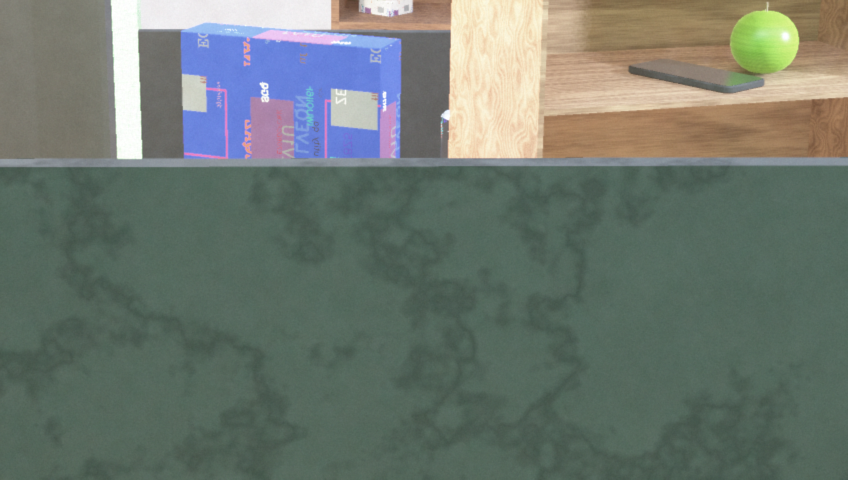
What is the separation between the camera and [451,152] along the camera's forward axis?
1929 millimetres

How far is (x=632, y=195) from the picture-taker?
3.486 feet

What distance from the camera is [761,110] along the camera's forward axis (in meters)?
2.055

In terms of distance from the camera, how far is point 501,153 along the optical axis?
177.8 cm

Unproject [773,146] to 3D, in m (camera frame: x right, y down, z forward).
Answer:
(0.429, -0.115, 2.076)

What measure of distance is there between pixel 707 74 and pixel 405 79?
75.1 centimetres

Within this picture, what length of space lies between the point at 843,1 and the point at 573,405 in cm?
104.7

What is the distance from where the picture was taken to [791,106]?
2067 millimetres

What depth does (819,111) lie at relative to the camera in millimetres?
2060

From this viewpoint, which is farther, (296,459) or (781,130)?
(781,130)

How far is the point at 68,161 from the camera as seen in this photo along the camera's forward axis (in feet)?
3.424

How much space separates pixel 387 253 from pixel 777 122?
1.113 m

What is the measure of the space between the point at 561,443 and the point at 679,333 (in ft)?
0.348

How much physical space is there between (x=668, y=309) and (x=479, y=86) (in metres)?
0.773

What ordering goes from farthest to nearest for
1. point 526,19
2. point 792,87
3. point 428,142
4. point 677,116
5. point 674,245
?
point 428,142 → point 677,116 → point 792,87 → point 526,19 → point 674,245

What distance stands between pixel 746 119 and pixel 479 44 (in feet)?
1.355

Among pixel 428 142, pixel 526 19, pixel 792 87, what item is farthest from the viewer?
pixel 428 142

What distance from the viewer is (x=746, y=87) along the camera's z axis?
5.813ft

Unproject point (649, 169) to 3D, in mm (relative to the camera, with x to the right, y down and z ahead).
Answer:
(141, -44, 1058)

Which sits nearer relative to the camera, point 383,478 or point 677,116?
point 383,478

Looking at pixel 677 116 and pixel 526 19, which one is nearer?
pixel 526 19

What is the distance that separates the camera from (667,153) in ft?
6.663

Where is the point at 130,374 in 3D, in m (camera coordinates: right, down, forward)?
(-0.186, 0.085, 1.075)
